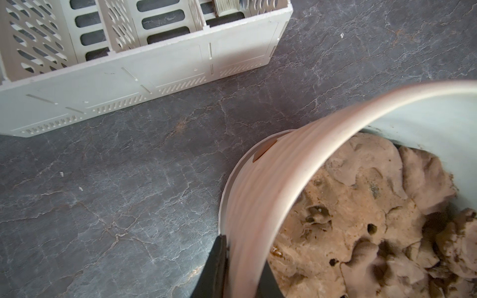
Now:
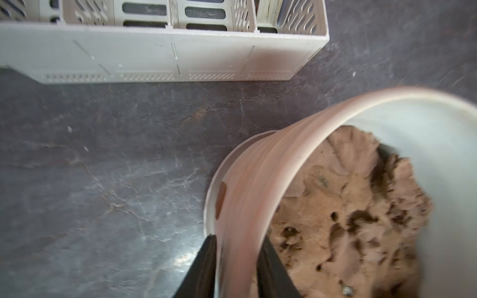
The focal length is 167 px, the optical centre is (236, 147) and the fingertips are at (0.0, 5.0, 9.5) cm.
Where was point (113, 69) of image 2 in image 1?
[82, 107]
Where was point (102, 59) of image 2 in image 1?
[66, 102]
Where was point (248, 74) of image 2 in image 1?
[220, 71]
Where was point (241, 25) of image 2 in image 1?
[198, 23]
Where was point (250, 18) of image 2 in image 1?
[199, 14]
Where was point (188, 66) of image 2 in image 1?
[153, 83]
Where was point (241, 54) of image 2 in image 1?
[200, 55]
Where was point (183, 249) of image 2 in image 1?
[193, 263]
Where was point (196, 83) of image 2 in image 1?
[170, 95]
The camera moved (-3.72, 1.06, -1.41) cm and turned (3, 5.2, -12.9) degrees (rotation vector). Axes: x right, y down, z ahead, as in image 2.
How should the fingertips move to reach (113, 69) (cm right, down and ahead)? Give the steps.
In image 1: (82, 107)
Lens distortion: small
With the camera's turn undone = (82, 107) rotated by (-3, -5.2, 12.9) degrees = (68, 75)
Disparity in x = 68 - 113 = -45 px
Pixels from centre = 68 - 236 = -168 px
Depth = (focal length · move right - pixels from centre · move ahead) / disparity = (167 · (-3.72) - (-168) · (-1.41)) / (-45) = (-621.24 - 236.88) / (-45) = -858.12 / (-45) = 19.1 cm
Right of the camera ≈ -14.1 cm
Down from the camera ≈ -8.5 cm
Offset = (right, down, depth) - fingertips = (-14.1, -8.5, 19.1) - (0.0, 5.0, 9.5) = (-14.1, -13.5, 9.6) cm
Between the fingers? no
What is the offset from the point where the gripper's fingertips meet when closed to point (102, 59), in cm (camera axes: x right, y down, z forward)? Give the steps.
In image 1: (66, 102)
Lens distortion: small
With the camera's turn undone = (66, 102) rotated by (-3, -5.2, 12.9) degrees = (51, 66)
Disparity in x = 51 - 102 = -51 px
Pixels from centre = 51 - 236 = -185 px
Depth = (focal length · move right - pixels from centre · move ahead) / disparity = (167 · (-3.72) - (-185) · (-1.41)) / (-51) = (-621.24 - 260.85) / (-51) = -882.09 / (-51) = 17.3 cm
Right of the camera ≈ -13.9 cm
Down from the camera ≈ -8.6 cm
Offset = (right, down, depth) - fingertips = (-13.9, -8.6, 17.3) - (0.0, 5.0, 9.5) = (-13.9, -13.6, 7.8) cm
Between the fingers? no
